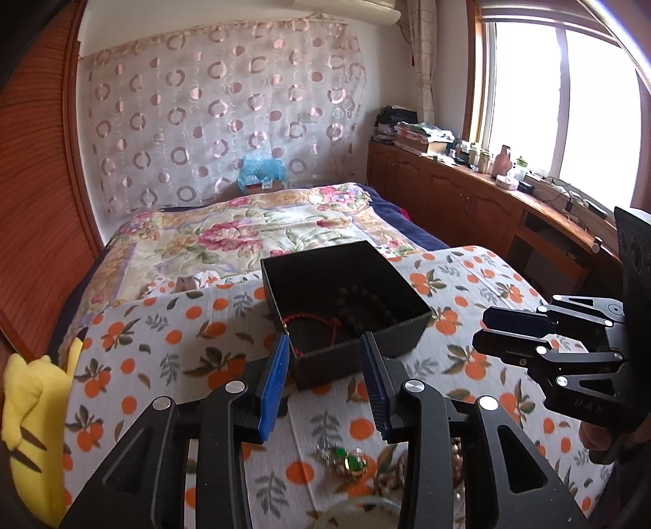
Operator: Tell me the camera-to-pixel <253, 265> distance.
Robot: 81.6 cm
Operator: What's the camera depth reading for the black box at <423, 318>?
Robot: 20.3 cm
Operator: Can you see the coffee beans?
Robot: Nope
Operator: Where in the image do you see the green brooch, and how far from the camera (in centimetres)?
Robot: <346, 458>, 14.7 cm
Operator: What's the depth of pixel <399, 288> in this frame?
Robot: 24.6 cm
